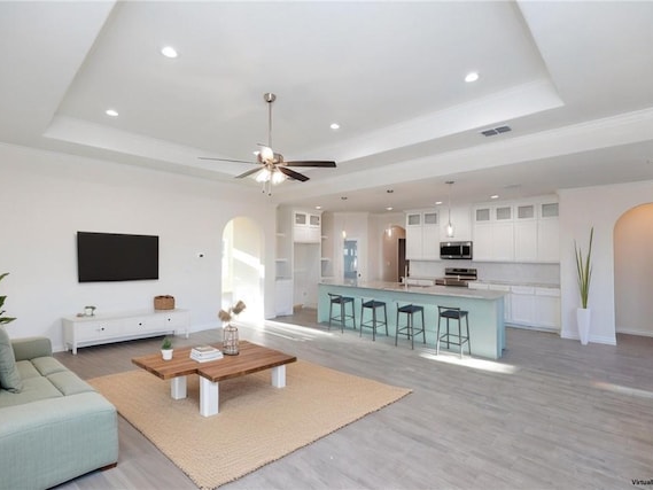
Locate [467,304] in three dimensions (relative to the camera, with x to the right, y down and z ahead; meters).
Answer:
(2.25, 0.95, 5.83)

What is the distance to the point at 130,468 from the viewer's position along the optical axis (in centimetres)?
257

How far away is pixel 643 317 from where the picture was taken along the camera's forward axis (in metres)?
6.97

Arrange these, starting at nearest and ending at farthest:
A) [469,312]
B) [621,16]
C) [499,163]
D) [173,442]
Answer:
1. [621,16]
2. [173,442]
3. [499,163]
4. [469,312]

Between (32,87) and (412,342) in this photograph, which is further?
(412,342)

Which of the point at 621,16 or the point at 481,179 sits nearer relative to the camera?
the point at 621,16

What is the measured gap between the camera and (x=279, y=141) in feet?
17.8

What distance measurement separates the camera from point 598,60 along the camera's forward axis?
2942mm

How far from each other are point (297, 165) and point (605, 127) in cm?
346

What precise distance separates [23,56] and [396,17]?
2924 mm

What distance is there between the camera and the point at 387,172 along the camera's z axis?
6.07 m

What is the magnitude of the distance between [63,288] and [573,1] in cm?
672

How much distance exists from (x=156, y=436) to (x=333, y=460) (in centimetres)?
148

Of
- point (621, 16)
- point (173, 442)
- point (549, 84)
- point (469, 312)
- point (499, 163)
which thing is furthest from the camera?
point (469, 312)

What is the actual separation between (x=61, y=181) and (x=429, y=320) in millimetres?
6272

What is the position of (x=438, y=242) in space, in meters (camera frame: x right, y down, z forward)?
(2.80, -0.06, 9.10)

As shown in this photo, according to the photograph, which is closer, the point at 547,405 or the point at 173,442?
the point at 173,442

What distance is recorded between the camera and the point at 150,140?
5515 millimetres

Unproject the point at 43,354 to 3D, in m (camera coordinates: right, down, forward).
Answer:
(-3.08, 1.18, 3.88)

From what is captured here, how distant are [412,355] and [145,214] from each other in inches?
200

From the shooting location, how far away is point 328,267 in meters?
10.6

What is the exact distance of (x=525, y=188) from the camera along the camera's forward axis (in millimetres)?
6593

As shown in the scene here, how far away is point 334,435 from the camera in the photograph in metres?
3.07
